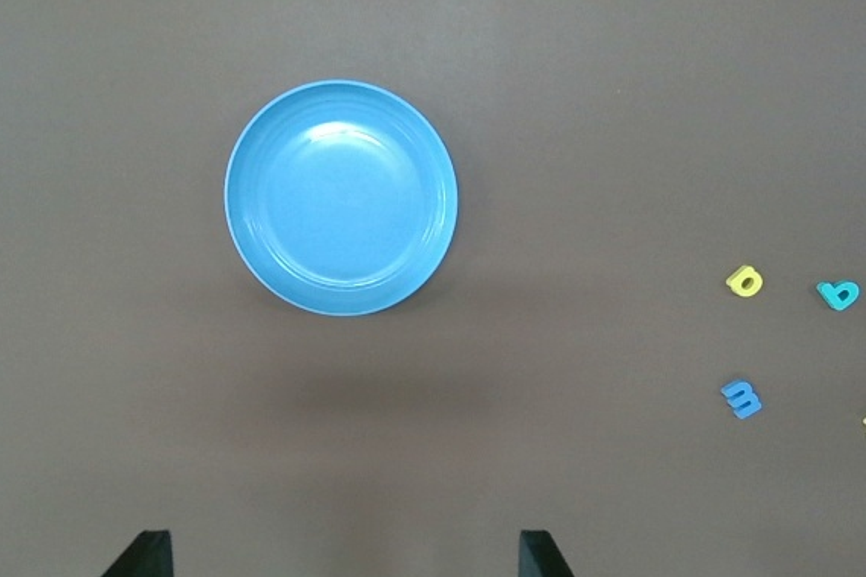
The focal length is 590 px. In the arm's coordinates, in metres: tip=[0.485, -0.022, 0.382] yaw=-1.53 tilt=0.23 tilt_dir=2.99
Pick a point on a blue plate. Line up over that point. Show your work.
Blue plate: pixel (342, 195)
Going straight down, the gripper lands at: (391, 257)
Error right in the picture: about -0.042 m
Error up in the picture: about 0.055 m
Picture right, in the arm's axes = (cos(yaw), sin(yaw)) = (cos(-1.53), sin(-1.53)) = (0.041, -0.999)
Picture up, in the arm's axes = (-sin(yaw), cos(yaw)) = (0.999, 0.041)
Move = error right * picture right + error up * picture up = -0.042 * (0.041, -0.999) + 0.055 * (0.999, 0.041) = (0.053, 0.044) m
Target = tip + move = (0.485, -0.022) + (0.053, 0.044) = (0.538, 0.022) m
Length of the move = sqrt(0.053^2 + 0.044^2) = 0.069 m
Lined up already (within 0.02 m)? 0.069 >= 0.02, so no
